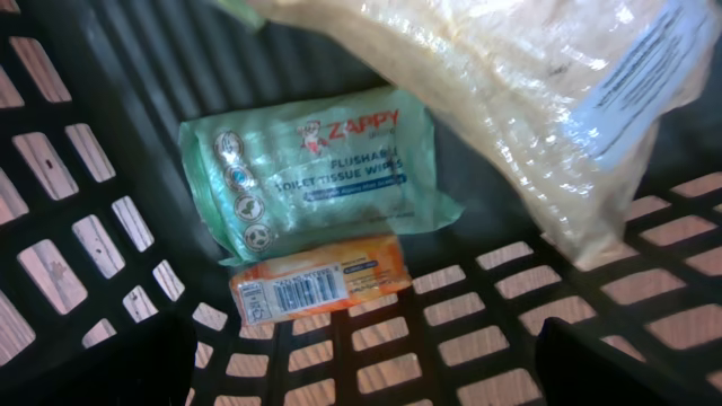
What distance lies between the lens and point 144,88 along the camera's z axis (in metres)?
0.173

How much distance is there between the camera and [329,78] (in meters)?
0.178

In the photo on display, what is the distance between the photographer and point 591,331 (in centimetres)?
13.9

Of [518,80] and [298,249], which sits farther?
[298,249]

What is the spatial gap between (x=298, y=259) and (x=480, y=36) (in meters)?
0.117

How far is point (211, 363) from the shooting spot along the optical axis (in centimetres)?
16.7

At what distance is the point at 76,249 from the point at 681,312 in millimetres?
227

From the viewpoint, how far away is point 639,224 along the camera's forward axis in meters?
0.180

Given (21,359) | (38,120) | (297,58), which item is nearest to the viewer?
(21,359)

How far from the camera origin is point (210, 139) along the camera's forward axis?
169 millimetres

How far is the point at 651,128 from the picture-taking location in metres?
0.163

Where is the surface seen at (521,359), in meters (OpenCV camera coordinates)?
(0.061, 0.059, 0.139)

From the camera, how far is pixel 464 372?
141 millimetres

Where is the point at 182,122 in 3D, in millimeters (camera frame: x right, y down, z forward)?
(-87, -39, 175)

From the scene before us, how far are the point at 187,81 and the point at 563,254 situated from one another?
0.653ft

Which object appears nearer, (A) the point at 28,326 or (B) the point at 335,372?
(A) the point at 28,326

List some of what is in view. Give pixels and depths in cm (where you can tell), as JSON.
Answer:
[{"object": "clear bag", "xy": [530, 90]}, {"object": "small orange packet", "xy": [318, 283], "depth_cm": 15.5}, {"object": "green wipes pack", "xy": [317, 169], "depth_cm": 17.0}]

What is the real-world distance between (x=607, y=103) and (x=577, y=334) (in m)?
0.112
